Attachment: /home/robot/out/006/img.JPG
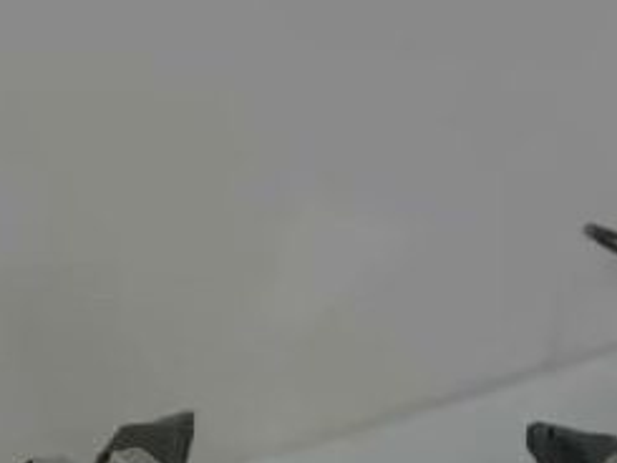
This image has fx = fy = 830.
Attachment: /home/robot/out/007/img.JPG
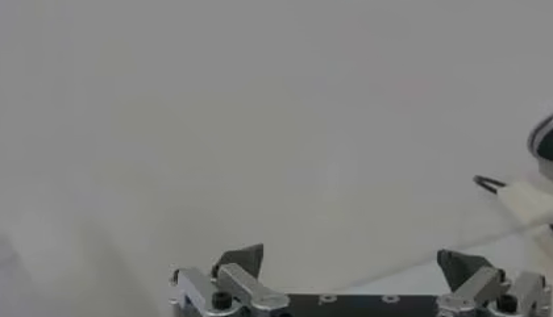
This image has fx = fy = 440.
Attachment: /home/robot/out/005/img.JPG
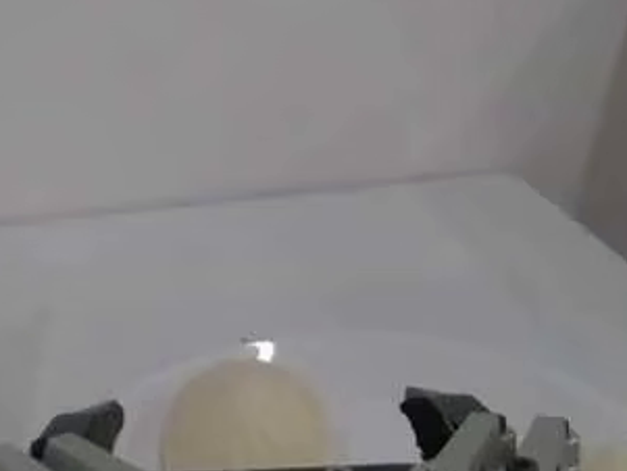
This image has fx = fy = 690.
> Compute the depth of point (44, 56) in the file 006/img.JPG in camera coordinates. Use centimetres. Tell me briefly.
Estimated at 63.4 cm.
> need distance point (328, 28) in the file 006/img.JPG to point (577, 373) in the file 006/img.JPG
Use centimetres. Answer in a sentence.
I'd say 33.5 cm.
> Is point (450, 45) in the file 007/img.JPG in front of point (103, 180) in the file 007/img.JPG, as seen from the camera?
yep
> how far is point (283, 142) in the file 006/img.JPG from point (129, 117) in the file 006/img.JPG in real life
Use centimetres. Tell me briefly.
approx 12.0 cm
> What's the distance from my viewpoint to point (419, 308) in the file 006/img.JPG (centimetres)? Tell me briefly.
Roughly 67.3 cm from the viewpoint.
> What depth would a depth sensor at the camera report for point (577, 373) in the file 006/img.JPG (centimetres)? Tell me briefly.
Looks like 66.2 cm.
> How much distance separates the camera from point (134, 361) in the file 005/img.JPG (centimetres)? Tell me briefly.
About 41.2 cm from the camera.
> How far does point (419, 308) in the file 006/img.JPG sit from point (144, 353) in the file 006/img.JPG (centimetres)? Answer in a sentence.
I'd say 22.7 cm.
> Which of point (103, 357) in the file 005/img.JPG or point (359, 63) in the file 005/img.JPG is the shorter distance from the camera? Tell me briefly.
Going with point (103, 357) in the file 005/img.JPG.
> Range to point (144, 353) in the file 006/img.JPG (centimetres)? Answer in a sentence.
It's 68.2 cm away.
